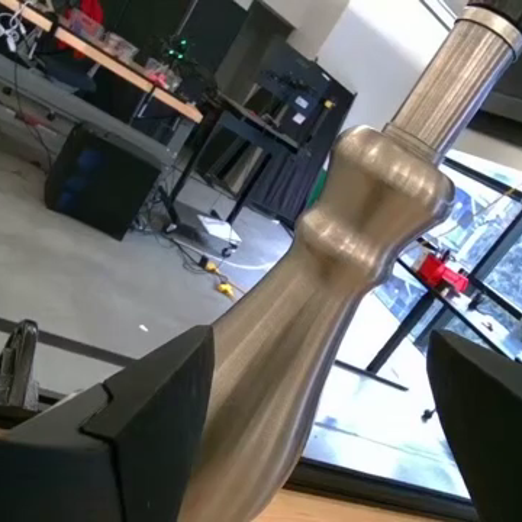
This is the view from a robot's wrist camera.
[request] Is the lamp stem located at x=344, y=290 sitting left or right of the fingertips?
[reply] Right, judging by the image.
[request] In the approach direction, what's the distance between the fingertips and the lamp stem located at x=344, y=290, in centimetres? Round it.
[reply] Approx. 3 cm.
